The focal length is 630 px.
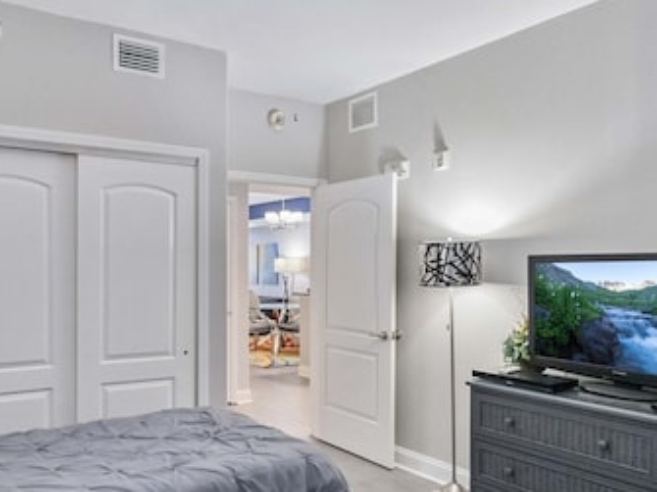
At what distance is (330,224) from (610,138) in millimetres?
2017

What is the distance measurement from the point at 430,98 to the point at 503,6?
93 centimetres

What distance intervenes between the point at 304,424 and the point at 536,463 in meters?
2.83

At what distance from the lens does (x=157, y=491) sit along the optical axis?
2.00m

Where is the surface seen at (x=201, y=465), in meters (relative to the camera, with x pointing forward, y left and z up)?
(2.21, 0.47, -0.81)

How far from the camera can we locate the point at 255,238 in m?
13.5

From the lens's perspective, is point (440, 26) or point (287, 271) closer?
point (440, 26)

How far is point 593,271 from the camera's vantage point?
318cm

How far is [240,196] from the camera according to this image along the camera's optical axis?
6597mm

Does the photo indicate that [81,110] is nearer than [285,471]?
No

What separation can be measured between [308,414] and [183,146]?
123 inches

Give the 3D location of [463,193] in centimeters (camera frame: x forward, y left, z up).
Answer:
(418, -82, 32)

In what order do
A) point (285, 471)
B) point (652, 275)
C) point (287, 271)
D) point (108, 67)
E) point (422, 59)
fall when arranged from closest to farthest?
point (285, 471), point (652, 275), point (108, 67), point (422, 59), point (287, 271)

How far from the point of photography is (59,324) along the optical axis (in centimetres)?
334

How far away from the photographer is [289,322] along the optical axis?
34.5 ft

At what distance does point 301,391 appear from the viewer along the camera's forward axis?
23.3 feet

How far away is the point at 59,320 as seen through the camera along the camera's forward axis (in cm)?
334

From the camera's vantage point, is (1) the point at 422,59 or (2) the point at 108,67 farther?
(1) the point at 422,59

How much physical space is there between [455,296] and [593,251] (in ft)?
2.99

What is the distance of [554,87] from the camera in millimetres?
3726

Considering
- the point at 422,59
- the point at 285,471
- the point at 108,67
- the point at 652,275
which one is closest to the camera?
the point at 285,471

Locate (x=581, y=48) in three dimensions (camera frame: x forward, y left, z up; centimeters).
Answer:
(361, -128, 101)

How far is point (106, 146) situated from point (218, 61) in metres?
0.93
